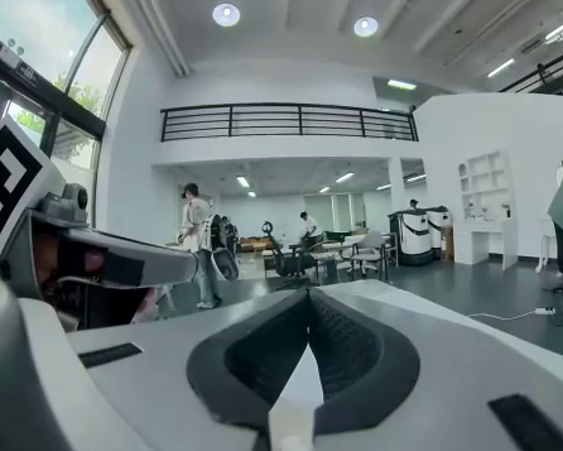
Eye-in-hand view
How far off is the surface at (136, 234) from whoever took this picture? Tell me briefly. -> Somewhere near 2.98 m.
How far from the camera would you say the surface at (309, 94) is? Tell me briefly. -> Somewhere near 3.57 m.
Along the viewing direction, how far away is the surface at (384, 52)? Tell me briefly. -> Roughly 3.38 m.
